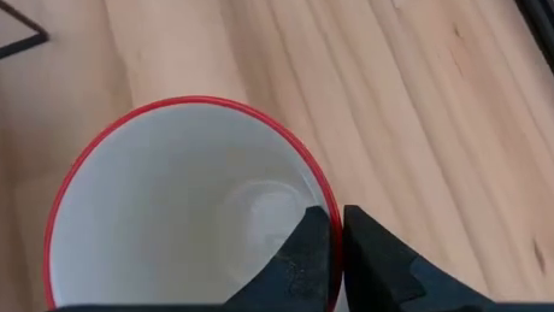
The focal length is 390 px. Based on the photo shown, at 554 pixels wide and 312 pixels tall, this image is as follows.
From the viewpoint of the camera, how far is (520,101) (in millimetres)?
349

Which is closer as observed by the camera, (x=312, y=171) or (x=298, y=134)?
(x=312, y=171)

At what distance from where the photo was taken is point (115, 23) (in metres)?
0.418

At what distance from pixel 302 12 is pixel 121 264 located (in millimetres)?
329

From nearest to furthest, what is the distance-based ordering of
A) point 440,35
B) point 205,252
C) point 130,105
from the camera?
point 205,252, point 440,35, point 130,105

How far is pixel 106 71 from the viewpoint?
40.8 cm

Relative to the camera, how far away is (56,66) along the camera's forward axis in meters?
0.417

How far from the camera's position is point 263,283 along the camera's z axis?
6.5cm

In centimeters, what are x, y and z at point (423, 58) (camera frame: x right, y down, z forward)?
(14.1, -9.4, 36.9)

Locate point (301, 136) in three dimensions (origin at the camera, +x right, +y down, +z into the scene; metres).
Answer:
(0.024, -0.018, 0.370)

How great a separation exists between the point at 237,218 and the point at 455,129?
273mm

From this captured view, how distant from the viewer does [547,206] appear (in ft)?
1.082

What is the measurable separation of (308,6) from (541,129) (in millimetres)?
250

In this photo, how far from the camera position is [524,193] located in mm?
334

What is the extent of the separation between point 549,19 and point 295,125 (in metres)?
0.253

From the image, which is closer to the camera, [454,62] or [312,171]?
[312,171]

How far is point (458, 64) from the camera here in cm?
36.4

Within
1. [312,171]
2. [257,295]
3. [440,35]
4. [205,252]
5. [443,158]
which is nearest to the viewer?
[257,295]

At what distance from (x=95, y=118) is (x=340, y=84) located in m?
0.243

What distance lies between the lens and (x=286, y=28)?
39.3cm

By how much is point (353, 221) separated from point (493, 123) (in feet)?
1.033

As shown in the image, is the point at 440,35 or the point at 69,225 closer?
the point at 69,225

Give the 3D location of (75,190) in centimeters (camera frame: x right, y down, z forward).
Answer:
(-5.8, 1.0, 11.7)
